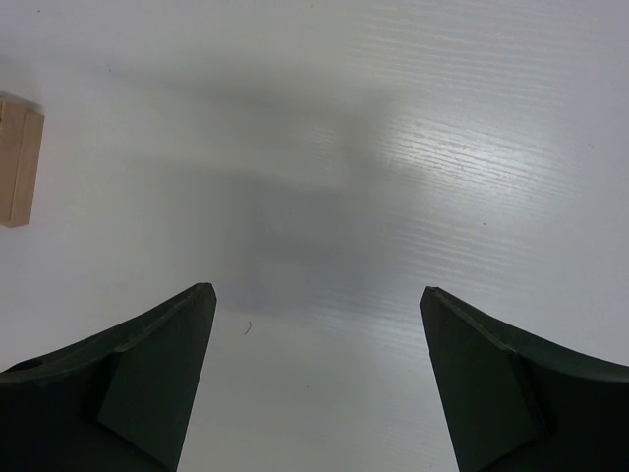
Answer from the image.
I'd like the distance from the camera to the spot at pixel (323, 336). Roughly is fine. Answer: 25 cm
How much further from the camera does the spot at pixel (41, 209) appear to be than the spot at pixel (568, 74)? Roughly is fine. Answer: 5 cm
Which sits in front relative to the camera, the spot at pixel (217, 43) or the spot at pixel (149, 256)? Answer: The spot at pixel (217, 43)
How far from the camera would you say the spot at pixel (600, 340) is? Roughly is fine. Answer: 23 cm
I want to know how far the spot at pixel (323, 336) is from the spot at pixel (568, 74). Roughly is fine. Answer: 21 cm
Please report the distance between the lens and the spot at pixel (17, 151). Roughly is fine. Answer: 23 cm
